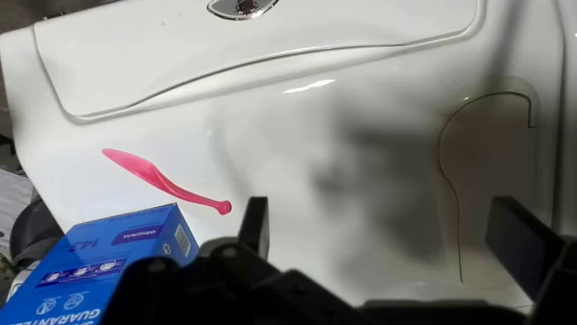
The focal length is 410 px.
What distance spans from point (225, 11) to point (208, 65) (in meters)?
0.063

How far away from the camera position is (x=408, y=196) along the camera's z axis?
0.542m

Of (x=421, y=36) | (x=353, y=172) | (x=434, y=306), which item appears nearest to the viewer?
(x=434, y=306)

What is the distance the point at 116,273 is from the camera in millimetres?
480

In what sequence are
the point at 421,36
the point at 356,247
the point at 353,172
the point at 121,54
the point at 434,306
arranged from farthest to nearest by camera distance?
1. the point at 356,247
2. the point at 353,172
3. the point at 121,54
4. the point at 421,36
5. the point at 434,306

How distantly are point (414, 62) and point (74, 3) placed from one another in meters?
1.238

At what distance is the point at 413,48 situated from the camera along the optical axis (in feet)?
1.480

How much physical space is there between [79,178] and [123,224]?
0.285ft

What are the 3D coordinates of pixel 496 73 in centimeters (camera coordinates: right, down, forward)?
(23.6, -10.2, 45.9)

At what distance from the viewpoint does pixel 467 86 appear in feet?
1.537

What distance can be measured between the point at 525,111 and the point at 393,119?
155 millimetres

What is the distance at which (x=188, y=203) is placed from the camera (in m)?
0.572

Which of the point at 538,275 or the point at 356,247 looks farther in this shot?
the point at 356,247

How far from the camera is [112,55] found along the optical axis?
487 millimetres

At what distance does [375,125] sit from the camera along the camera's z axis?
0.498m

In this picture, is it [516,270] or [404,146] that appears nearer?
[516,270]

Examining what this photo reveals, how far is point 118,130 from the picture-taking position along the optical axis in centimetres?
52.7

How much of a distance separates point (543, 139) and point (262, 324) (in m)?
0.511

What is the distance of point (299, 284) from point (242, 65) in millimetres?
408

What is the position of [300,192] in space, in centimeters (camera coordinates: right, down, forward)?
(1.7, 4.0, 55.0)

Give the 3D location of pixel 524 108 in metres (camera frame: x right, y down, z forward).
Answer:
(0.278, -0.063, 0.475)

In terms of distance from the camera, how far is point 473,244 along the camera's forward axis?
0.570 meters

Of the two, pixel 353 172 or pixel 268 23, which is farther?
pixel 353 172
